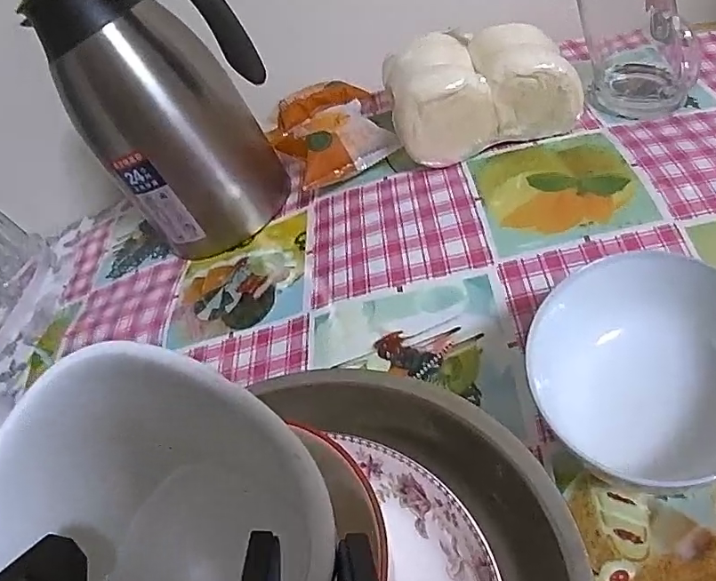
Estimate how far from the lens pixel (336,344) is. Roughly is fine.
33 centimeters
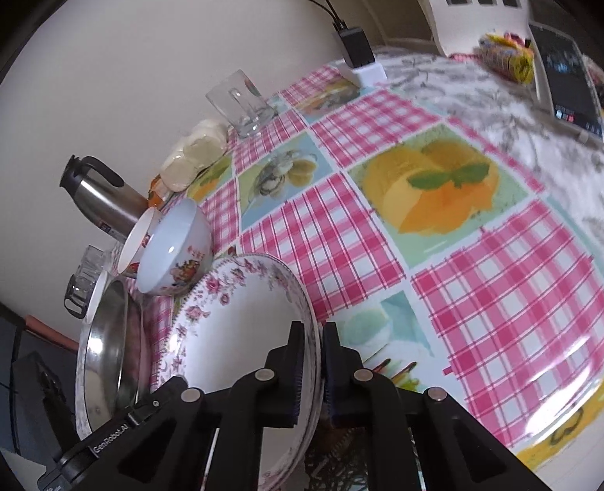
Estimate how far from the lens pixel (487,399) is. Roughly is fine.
8 centimeters
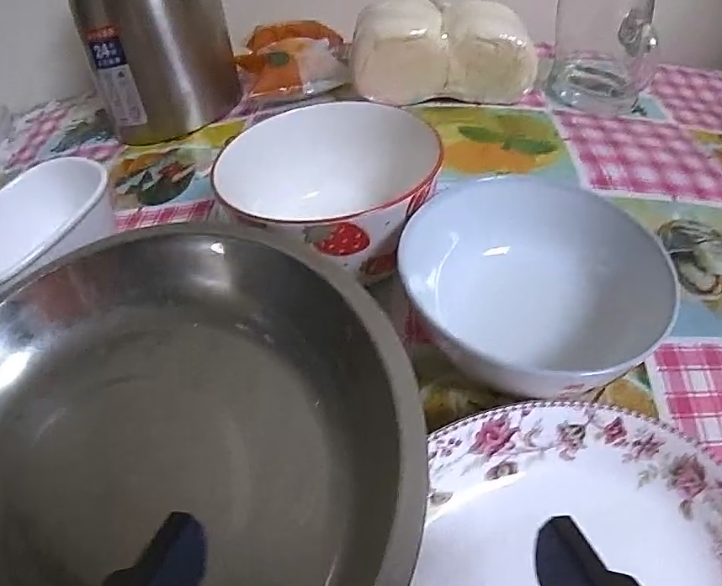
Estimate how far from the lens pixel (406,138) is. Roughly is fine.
27 centimeters
